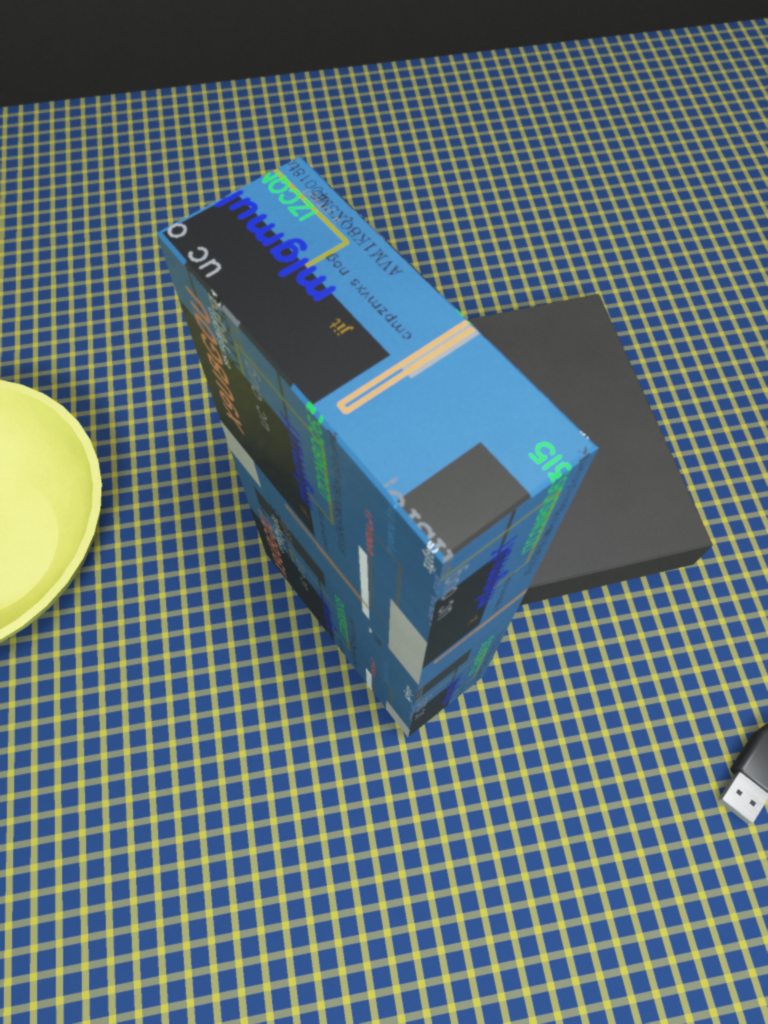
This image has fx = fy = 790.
[request] How far back from the lens is the USB stick at pixel 749,778?
[reply] 27.6 centimeters
[request] Distance of the box at pixel 372,434 from the lens?
[reply] 14.1 centimeters
[request] Depth estimate for the spot at pixel 253,916, please.
[reply] 26.3 centimeters
